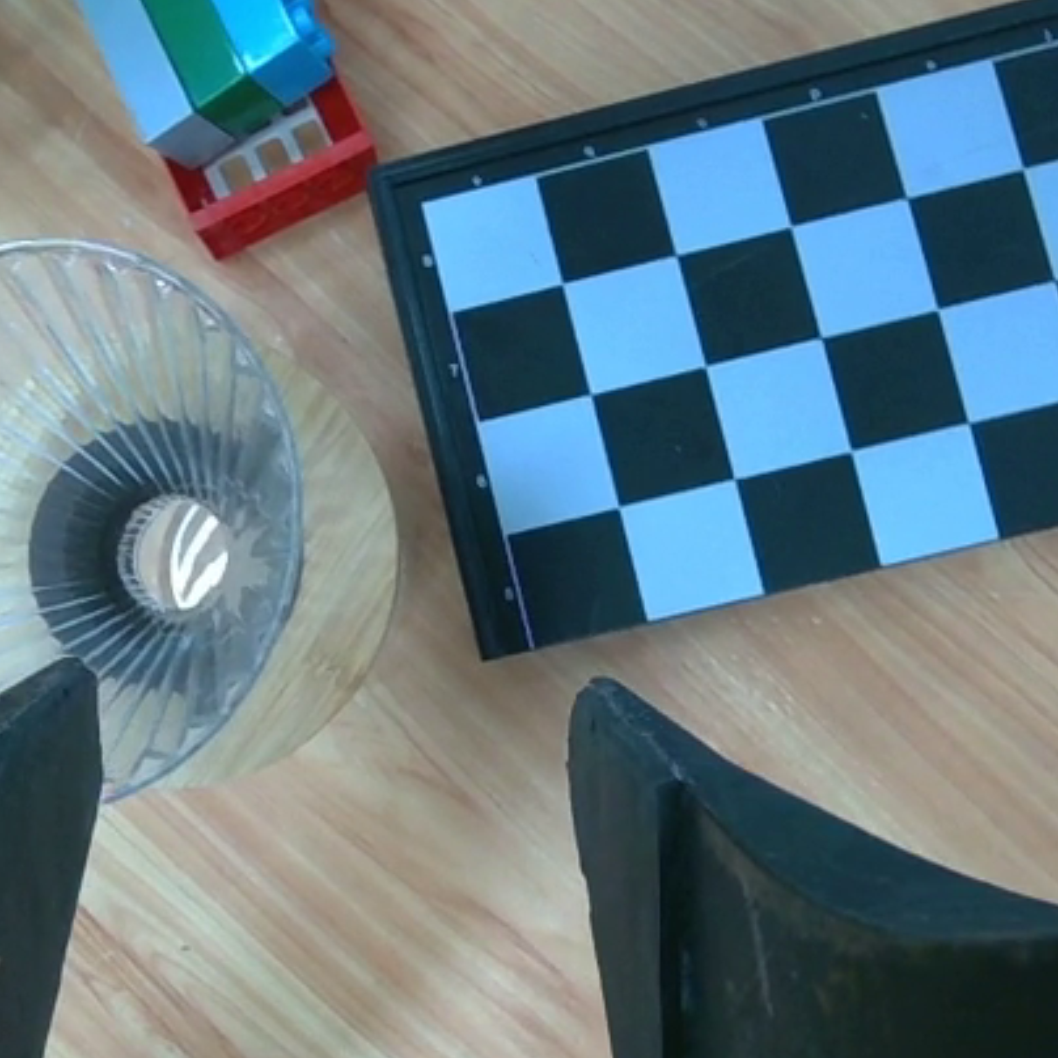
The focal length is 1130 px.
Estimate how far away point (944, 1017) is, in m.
0.05
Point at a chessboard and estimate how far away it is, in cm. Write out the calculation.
Position in the image: (954, 278)
Endpoints: (888, 37), (1010, 539)
Span in pixels = √((1010 − 888)² + (539 − 37)²) = 517 px
Real span ≈ 15.8 cm
Depth = focal length × real span / span in pixels = 1130 × 15.8 / 517 = 34.5 cm
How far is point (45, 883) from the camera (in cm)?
12.6
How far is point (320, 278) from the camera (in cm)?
39.0
